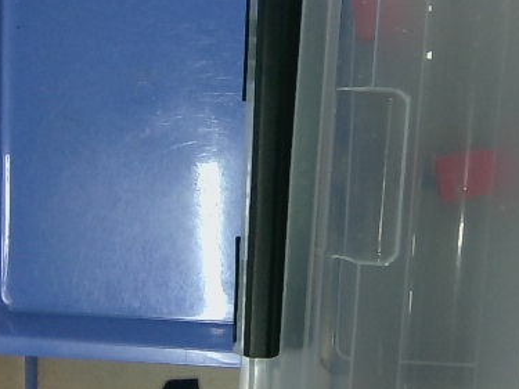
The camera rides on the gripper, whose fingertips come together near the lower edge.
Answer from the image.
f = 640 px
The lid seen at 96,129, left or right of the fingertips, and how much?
20.3 cm left.
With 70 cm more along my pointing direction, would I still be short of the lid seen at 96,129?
No.
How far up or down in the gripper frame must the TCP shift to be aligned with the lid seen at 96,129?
I'd say 4.2 cm up.
